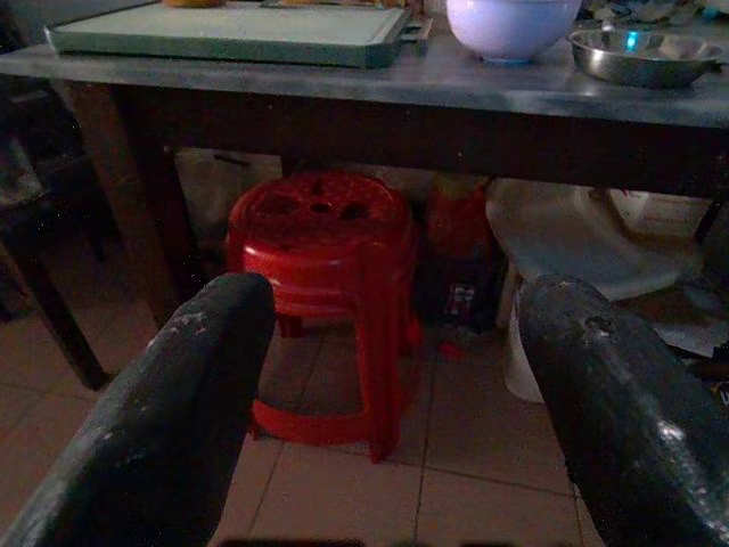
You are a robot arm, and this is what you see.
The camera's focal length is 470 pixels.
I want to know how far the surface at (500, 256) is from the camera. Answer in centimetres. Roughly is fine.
103 centimetres.

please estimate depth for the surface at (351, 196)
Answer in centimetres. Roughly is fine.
77 centimetres.

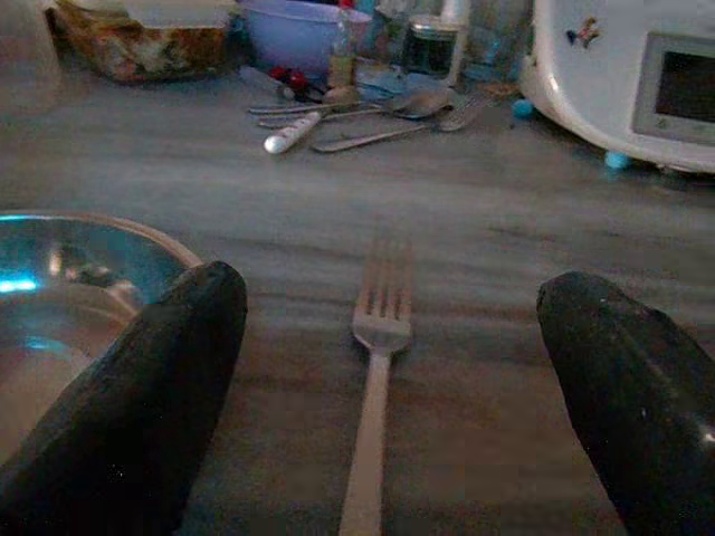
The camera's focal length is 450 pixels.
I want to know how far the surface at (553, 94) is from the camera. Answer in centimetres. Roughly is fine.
35 centimetres.

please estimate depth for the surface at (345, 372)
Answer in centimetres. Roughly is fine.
16 centimetres.

